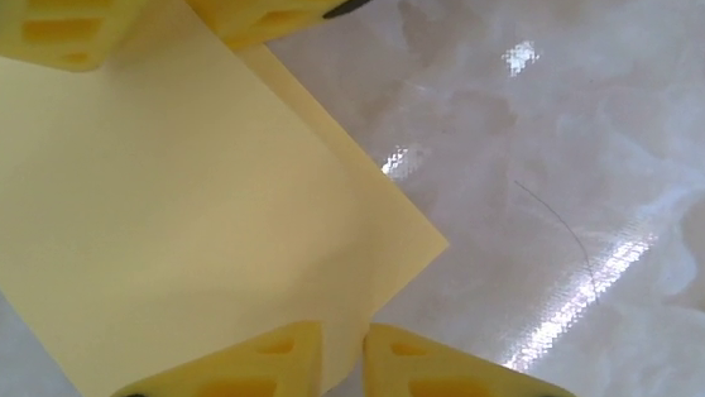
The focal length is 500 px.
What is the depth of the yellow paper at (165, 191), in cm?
13.4
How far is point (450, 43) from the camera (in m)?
0.14
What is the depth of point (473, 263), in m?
0.13
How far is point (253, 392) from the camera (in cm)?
7.1
